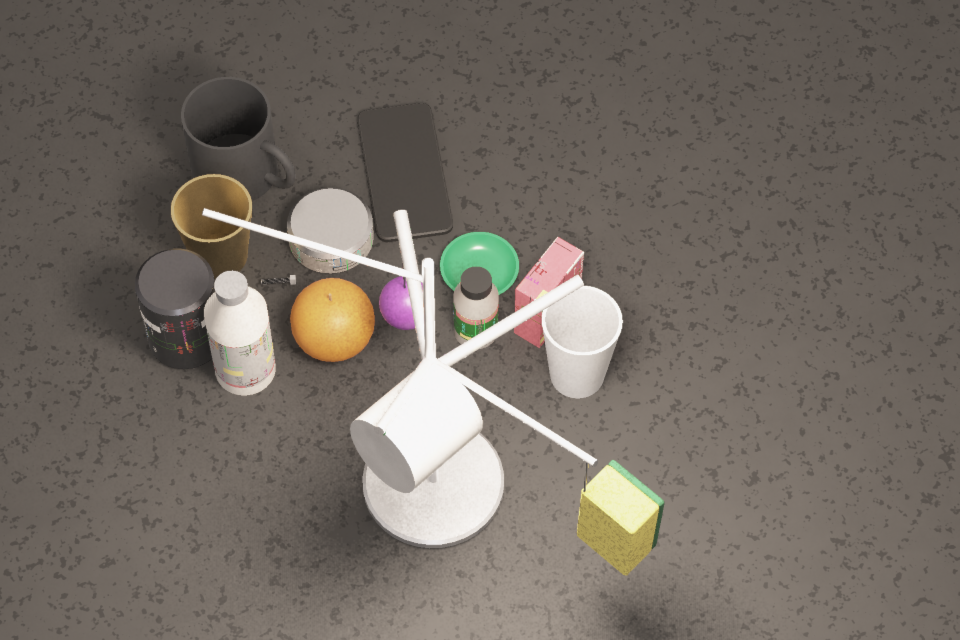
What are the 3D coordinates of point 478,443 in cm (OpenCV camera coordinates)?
(-0.1, 11.7, 210.3)

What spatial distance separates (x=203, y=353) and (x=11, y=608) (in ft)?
0.993

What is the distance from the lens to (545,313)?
207.0 cm

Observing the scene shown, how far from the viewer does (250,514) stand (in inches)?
81.87

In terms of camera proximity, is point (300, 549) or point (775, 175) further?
point (775, 175)

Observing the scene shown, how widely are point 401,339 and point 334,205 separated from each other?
0.505 ft

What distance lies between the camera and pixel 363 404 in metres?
2.139

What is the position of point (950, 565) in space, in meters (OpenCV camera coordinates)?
(0.436, 0.227, 2.058)

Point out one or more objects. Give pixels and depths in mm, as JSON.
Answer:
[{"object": "mug", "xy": [418, 430], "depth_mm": 1839}]

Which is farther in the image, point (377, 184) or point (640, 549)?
point (377, 184)

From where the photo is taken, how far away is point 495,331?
1903 millimetres

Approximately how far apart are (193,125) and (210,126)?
0.110ft

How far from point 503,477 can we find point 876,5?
70.0cm

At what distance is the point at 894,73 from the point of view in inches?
92.24

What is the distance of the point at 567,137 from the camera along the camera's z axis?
229.9 cm

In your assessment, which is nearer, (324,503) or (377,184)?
(324,503)

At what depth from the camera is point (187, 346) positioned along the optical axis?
6.943 ft

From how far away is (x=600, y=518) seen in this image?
1845mm
